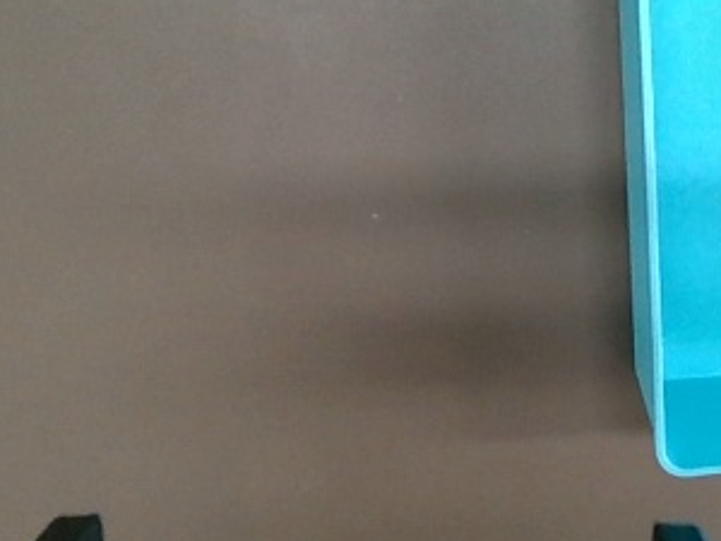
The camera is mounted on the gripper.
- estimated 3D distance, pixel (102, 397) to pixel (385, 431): 17cm
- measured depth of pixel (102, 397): 57cm
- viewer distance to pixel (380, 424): 56cm
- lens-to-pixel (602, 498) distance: 56cm
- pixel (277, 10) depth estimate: 50cm
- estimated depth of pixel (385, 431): 56cm
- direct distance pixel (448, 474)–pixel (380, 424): 5cm
